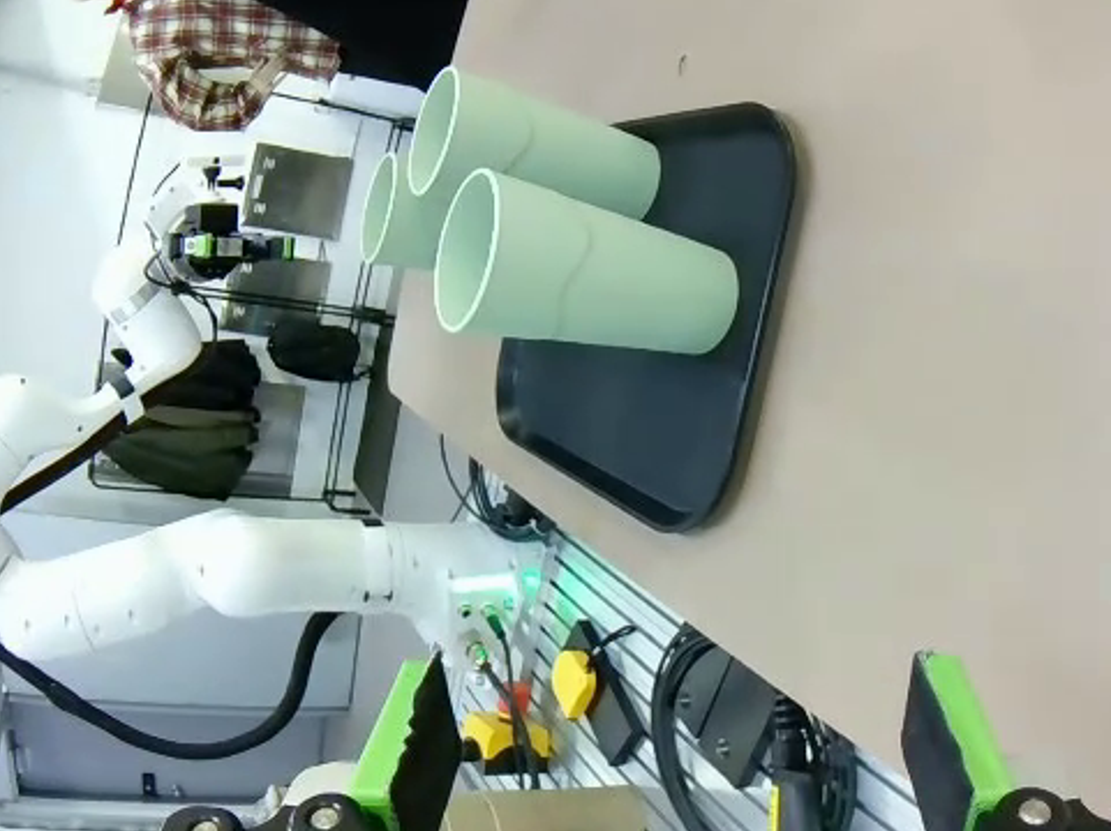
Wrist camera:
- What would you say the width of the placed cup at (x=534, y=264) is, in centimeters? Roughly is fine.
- 7 cm
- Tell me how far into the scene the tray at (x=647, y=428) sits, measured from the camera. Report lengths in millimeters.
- 546 mm
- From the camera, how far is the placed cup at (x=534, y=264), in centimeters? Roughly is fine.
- 40 cm
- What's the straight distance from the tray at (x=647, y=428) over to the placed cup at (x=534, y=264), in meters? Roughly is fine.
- 0.18 m
